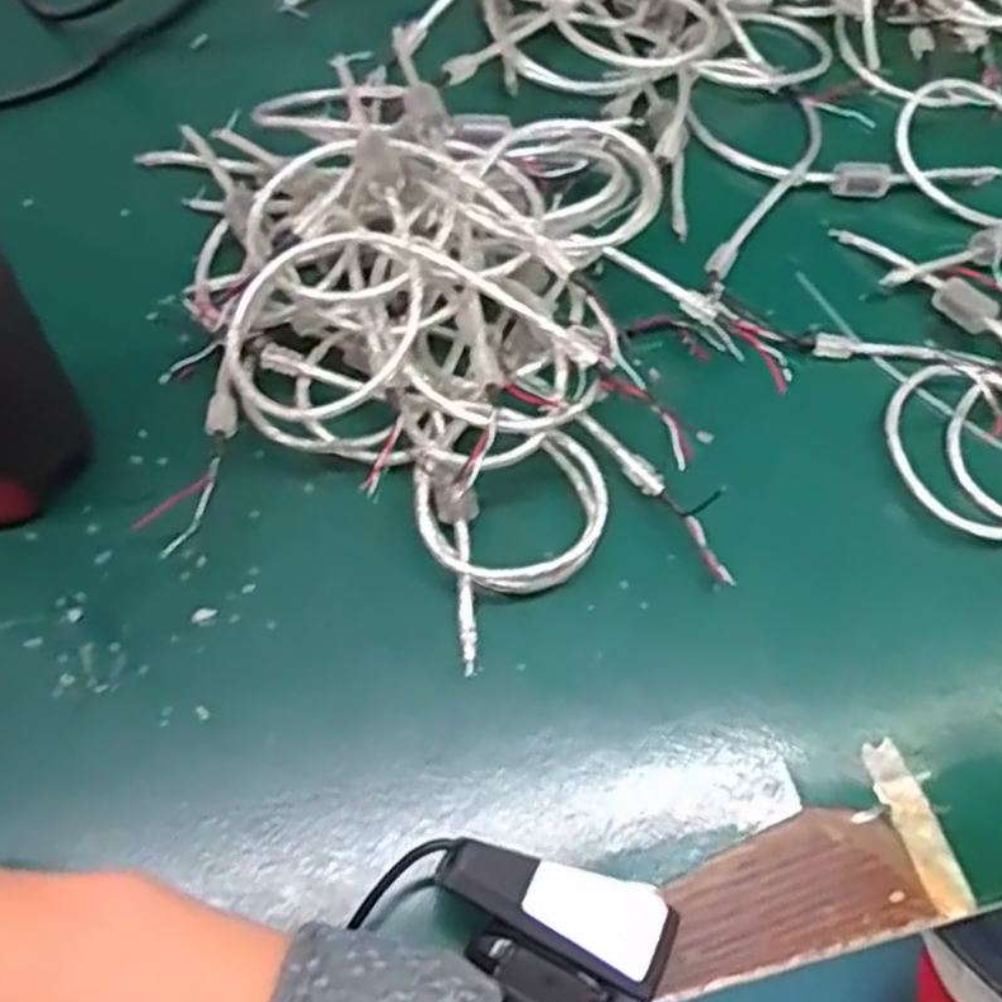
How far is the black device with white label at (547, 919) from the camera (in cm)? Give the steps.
Opposite edges: (450, 846), (666, 962)
Real size ~ 7.2 cm
Size in the image = sqrt((666 - 450)**2 + (962 - 846)**2) = 245 px
Focal length ~ 960 px
Depth = focal length * real size / size in the image = 960 * 7.2 / 245 = 28.2 cm
